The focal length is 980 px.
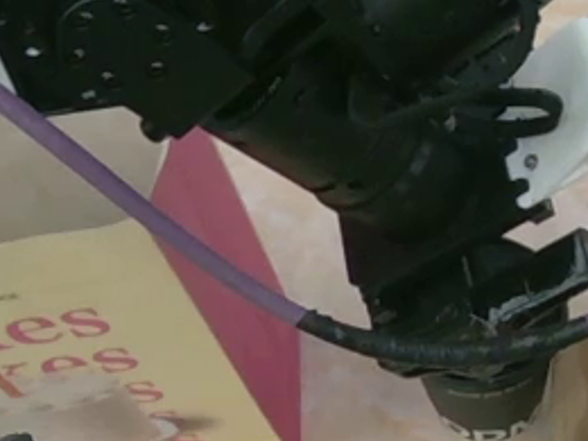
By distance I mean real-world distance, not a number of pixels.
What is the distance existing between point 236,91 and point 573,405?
0.282 metres

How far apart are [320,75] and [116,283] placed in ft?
0.435

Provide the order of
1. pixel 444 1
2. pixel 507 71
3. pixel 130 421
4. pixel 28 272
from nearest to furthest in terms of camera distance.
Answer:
pixel 444 1, pixel 507 71, pixel 28 272, pixel 130 421

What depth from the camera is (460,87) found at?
32.2 centimetres

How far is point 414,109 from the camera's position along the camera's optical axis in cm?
32.6

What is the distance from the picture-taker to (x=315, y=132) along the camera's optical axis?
333mm

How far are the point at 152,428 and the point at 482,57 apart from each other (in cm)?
28.7

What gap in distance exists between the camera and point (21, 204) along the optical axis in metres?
0.402

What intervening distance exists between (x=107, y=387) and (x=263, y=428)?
9.3 centimetres

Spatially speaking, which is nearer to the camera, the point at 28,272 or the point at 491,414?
the point at 28,272

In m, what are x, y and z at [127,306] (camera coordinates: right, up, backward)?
(-0.069, -0.037, -0.412)

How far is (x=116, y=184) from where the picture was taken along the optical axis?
31.1 cm

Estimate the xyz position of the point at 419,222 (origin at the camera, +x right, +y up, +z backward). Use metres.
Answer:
(0.049, -0.001, -0.377)

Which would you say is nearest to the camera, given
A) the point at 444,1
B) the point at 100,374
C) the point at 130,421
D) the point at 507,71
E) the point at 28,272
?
the point at 444,1

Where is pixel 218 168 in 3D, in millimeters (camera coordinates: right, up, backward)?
(-36, 24, -484)

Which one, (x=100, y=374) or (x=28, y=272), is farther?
(x=100, y=374)

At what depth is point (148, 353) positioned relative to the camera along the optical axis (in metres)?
0.448

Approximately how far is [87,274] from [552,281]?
7.17 inches

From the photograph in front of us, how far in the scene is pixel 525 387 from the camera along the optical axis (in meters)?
0.505

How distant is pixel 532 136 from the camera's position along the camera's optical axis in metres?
0.362

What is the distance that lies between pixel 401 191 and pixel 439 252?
0.036 metres

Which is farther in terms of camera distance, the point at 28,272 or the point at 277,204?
the point at 277,204

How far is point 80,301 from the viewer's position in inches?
16.06
